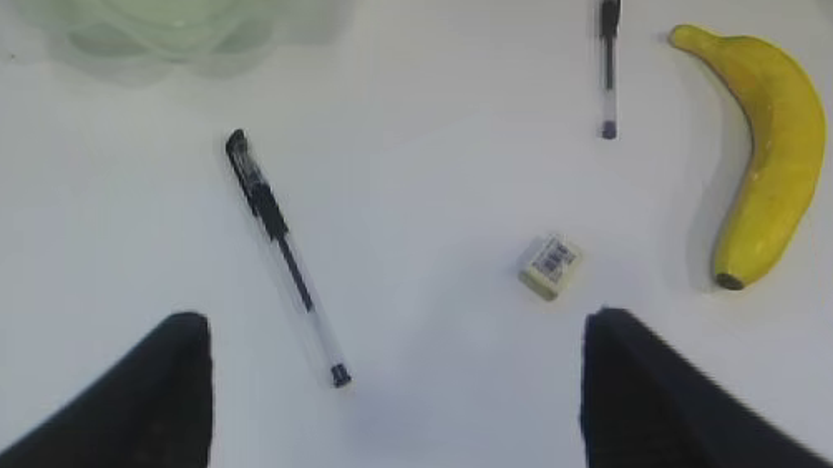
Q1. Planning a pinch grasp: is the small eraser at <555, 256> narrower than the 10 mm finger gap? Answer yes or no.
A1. No

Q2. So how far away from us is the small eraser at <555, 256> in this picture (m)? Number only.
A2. 0.439

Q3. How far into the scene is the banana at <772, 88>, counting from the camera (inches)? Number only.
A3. 20.0

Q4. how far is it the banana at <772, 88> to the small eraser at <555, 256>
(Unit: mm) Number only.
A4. 188

